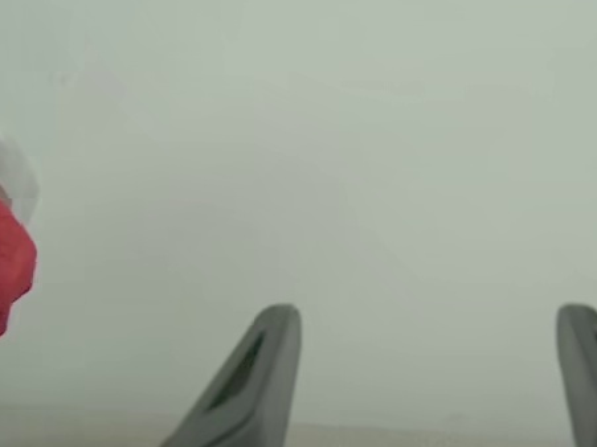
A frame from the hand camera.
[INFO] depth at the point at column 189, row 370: 0.692m
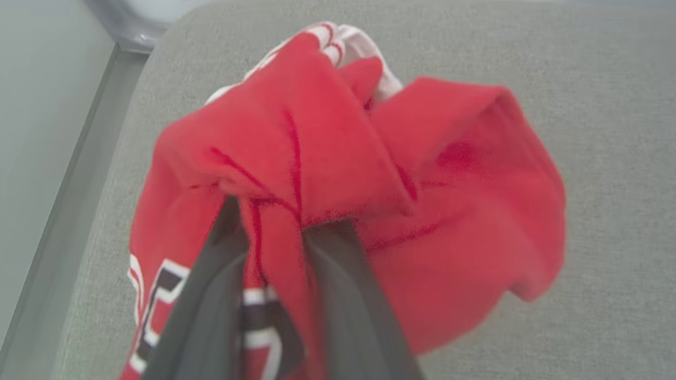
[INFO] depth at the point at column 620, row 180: 0.289m
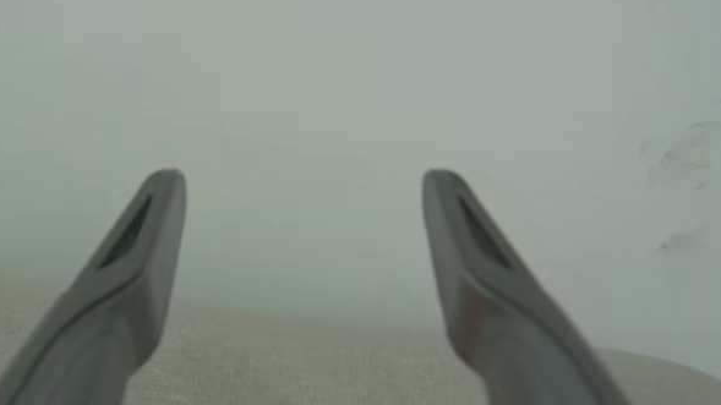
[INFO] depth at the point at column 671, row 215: 0.620m
